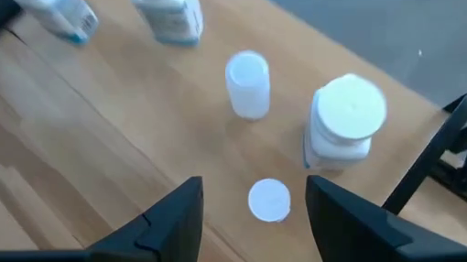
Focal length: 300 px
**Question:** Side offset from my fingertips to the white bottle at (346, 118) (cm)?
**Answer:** right 5.5

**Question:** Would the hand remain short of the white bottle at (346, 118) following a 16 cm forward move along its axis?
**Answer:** No.

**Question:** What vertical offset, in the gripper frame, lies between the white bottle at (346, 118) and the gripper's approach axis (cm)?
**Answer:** up 0.6

